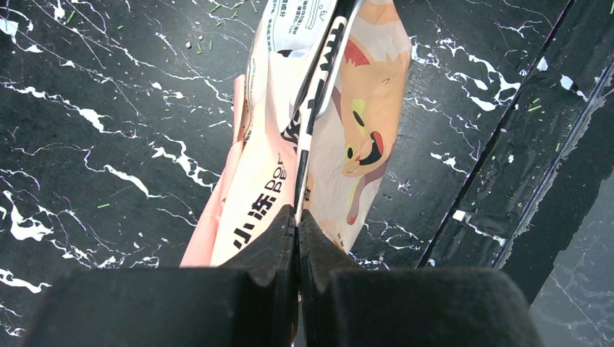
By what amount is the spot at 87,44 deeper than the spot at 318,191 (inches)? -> ~4.4 inches
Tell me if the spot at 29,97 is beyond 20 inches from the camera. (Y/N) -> N
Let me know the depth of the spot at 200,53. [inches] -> ~11.4 inches
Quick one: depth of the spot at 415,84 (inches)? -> ~11.7 inches
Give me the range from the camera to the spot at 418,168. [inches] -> ~12.0 inches
